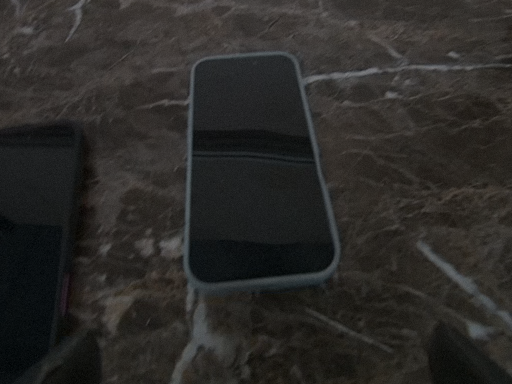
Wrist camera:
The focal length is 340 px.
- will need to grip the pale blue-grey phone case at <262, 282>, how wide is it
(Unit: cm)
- From the image, the width of the pale blue-grey phone case at <262, 282> is estimated at 7.3 centimeters.
